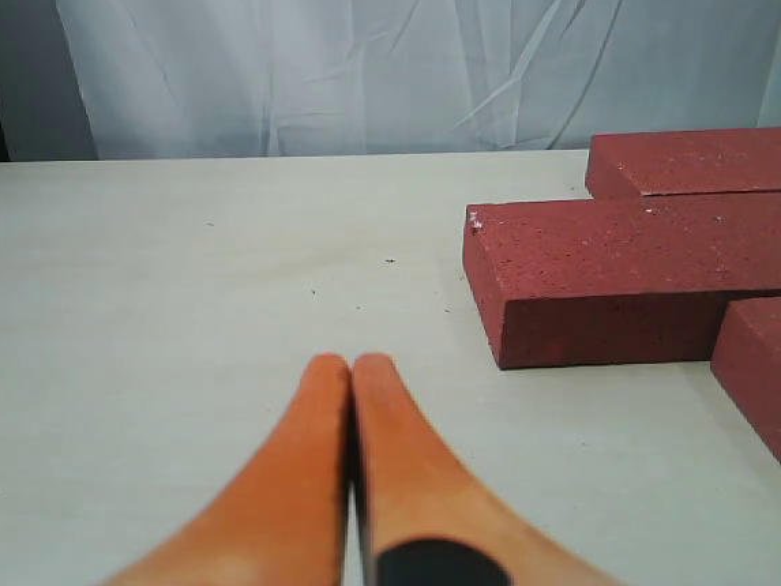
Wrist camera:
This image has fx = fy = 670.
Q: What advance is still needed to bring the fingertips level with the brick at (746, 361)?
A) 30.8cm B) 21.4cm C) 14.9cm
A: B
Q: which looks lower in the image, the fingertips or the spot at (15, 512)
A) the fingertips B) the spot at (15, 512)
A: B
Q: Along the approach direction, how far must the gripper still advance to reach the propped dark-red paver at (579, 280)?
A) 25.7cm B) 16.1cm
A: A
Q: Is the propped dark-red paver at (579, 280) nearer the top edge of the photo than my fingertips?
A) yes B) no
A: A
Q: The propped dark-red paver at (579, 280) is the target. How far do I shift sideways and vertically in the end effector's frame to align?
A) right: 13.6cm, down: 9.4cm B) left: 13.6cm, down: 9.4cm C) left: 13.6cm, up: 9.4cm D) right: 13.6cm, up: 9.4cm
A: A
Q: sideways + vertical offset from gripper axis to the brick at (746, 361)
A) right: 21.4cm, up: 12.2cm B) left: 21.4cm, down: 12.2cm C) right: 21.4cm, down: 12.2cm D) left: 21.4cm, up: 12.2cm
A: C
